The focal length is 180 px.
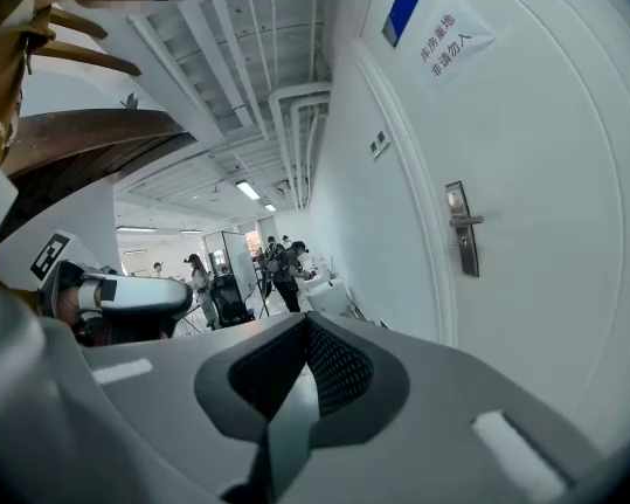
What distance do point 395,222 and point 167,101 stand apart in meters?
1.779

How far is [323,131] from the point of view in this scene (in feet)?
5.661

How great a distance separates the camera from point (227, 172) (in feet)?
8.527

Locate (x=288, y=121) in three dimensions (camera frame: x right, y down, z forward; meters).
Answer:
(-0.258, -1.266, 1.428)

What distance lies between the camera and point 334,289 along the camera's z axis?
9.034 feet

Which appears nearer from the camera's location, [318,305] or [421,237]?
[421,237]

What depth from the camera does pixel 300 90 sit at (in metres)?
1.026

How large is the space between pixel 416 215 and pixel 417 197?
0.346 ft

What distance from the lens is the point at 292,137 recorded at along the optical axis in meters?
1.692

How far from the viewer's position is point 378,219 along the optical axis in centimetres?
115.6

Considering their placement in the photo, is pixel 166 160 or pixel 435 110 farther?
pixel 166 160

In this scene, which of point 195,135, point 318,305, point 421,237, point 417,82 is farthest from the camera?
point 318,305

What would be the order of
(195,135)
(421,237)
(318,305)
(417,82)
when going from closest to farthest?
(417,82), (421,237), (195,135), (318,305)

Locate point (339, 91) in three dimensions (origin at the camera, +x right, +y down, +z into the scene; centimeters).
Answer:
(19.1, -115.8, 98.1)

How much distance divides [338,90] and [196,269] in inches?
114.71

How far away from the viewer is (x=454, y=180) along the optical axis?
0.475 meters

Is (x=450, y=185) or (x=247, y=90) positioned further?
(x=247, y=90)

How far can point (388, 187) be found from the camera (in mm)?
899

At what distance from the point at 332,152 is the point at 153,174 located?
6.899 ft

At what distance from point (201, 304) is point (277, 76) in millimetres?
2935

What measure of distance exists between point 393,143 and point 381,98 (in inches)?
8.58

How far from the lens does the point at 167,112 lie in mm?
855

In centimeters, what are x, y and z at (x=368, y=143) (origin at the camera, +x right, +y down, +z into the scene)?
(33.0, -64.5, 91.9)
